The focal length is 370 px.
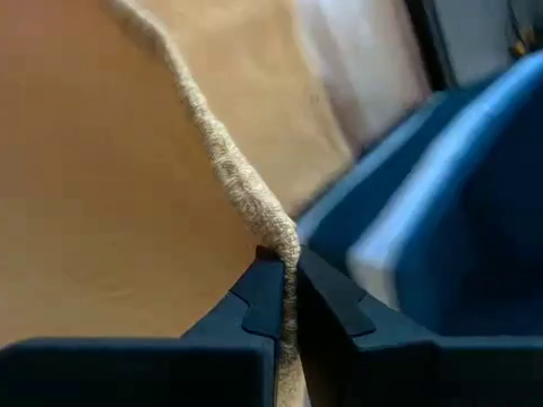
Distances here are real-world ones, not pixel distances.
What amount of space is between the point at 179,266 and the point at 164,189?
5.3 centimetres

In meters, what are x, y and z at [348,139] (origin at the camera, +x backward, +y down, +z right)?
(-0.328, -0.057, 0.068)

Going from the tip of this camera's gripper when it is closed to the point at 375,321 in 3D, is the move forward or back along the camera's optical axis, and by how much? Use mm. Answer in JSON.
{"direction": "back", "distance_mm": 46}

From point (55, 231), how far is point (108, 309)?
0.057m

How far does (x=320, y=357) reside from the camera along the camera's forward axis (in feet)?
0.236

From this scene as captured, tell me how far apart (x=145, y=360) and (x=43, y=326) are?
21.7 cm

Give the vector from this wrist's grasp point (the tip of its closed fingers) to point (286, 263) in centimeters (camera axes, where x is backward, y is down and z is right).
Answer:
(1.8, -0.4, -0.4)

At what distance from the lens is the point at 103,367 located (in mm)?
33

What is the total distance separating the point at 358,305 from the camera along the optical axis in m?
0.069

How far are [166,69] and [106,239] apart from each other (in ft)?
0.370

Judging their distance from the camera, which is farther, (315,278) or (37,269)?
(37,269)

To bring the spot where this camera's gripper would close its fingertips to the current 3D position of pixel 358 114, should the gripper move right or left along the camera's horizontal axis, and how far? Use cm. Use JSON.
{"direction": "right", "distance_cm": 7.0}

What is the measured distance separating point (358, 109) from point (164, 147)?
183mm

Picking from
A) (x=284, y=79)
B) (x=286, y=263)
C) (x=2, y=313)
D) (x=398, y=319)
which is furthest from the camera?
(x=284, y=79)

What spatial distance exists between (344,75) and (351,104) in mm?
26

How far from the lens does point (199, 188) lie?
0.248 metres

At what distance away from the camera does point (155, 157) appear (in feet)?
0.760

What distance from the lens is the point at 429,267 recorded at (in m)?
0.385

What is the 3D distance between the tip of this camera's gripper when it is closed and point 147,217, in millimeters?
150

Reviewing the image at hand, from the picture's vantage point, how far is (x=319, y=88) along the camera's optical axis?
1.000 ft

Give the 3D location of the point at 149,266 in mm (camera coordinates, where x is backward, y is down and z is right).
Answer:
(-235, 41, -79)

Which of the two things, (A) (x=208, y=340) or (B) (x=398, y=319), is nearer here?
(A) (x=208, y=340)

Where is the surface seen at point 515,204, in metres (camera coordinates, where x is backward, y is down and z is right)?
(-0.368, 0.000, 0.242)

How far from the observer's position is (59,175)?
0.671 feet

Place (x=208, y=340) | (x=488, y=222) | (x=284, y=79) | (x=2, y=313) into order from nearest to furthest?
(x=208, y=340) < (x=2, y=313) < (x=284, y=79) < (x=488, y=222)

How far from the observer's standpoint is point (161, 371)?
1.32 inches

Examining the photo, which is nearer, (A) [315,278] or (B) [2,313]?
(A) [315,278]
